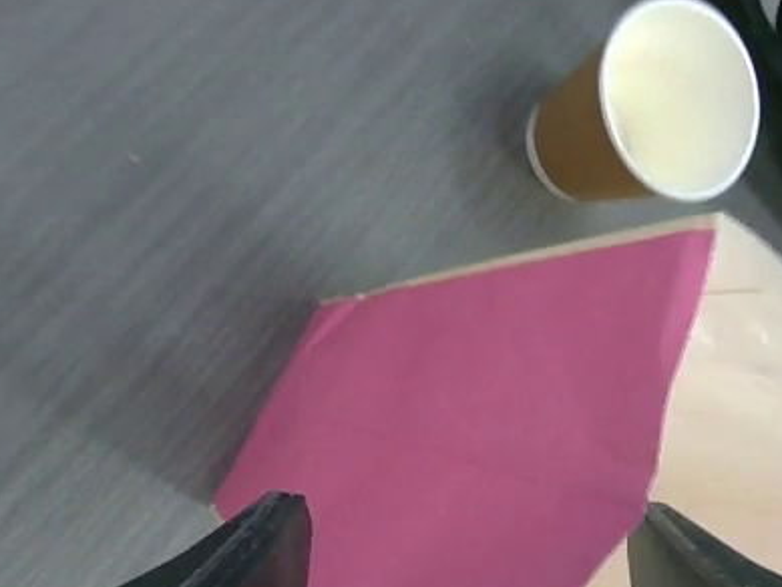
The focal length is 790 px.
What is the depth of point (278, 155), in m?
0.366
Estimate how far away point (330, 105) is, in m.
0.375
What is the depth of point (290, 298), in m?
0.373
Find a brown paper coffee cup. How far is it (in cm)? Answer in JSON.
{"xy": [654, 117], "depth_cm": 40.8}
